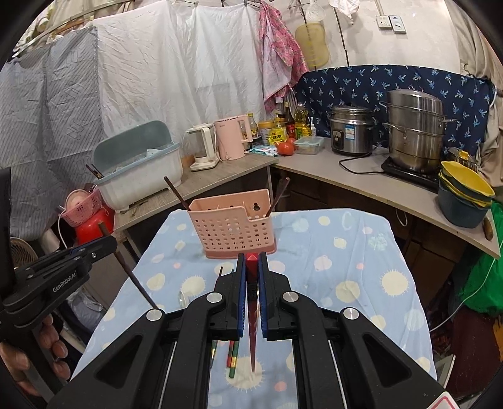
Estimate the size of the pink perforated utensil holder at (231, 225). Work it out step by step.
True size ≈ 18.2 cm
Edge pixels: (195, 230), (271, 220)
Size in the image = √((271 - 195)² + (230 - 220)²) = 77 px
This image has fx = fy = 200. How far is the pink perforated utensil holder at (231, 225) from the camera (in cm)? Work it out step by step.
Depth = focal length × true size / size in the image = 200 × 18.2 / 77 = 47.3 cm
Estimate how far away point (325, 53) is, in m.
0.971
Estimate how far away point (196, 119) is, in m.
0.983
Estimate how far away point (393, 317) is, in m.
0.244
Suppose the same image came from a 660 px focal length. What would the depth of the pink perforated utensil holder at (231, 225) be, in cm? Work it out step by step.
Depth = focal length × true size / size in the image = 660 × 18.2 / 77 = 156.0 cm
